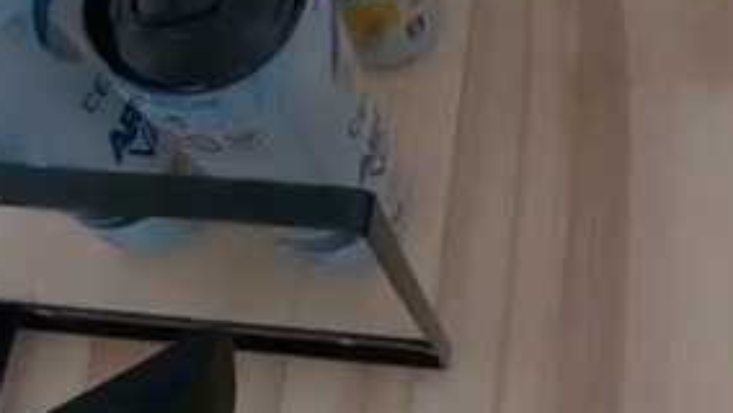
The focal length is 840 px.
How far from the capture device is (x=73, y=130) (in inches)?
10.07

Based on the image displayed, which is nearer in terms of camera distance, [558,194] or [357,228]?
[357,228]

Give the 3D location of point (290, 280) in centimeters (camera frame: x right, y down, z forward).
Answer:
(-2.9, 2.9, 33.1)

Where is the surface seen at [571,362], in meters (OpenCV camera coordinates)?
(0.086, 0.065, 0.342)

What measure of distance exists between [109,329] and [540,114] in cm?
22.0

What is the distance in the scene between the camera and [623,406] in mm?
331

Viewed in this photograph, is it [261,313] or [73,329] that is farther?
[73,329]

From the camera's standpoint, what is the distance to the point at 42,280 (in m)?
0.354

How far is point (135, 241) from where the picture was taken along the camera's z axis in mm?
335

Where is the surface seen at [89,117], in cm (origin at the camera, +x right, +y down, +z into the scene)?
(-8.2, -2.6, 25.9)

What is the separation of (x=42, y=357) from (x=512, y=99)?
0.810ft

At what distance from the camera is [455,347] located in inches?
13.96

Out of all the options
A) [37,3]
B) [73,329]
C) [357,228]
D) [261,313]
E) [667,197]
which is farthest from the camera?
[73,329]

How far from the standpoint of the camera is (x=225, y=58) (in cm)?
18.8

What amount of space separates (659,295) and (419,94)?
0.436 ft

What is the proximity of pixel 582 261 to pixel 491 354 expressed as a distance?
5.7 centimetres

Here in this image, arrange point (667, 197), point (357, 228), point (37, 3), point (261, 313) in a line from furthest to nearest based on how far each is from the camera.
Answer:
point (667, 197)
point (261, 313)
point (37, 3)
point (357, 228)

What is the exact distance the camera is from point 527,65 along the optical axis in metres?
0.400

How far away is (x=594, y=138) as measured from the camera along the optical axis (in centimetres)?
37.9

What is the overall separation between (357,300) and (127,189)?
13.6 centimetres

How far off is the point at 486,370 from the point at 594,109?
132 millimetres

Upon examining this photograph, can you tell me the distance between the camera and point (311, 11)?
0.634ft

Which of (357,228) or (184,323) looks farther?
(184,323)
